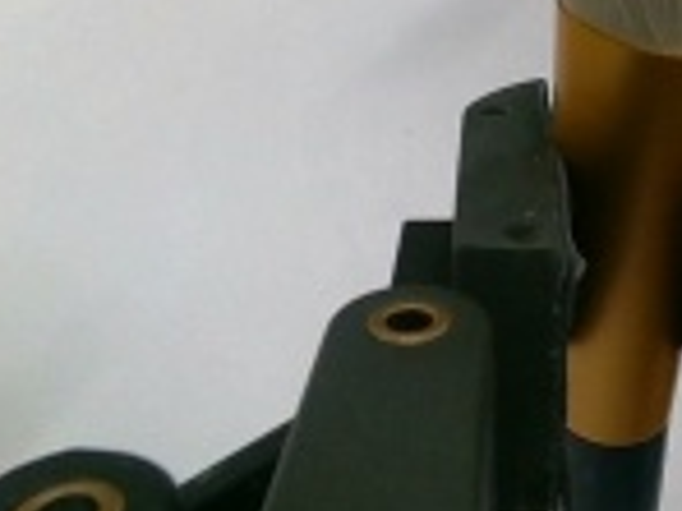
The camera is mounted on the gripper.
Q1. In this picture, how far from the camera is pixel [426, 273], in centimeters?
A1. Close to 8.8 cm.

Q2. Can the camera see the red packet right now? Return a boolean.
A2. False

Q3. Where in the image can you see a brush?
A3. [642, 181]

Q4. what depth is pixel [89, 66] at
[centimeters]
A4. It's roughly 36.0 cm from the lens.

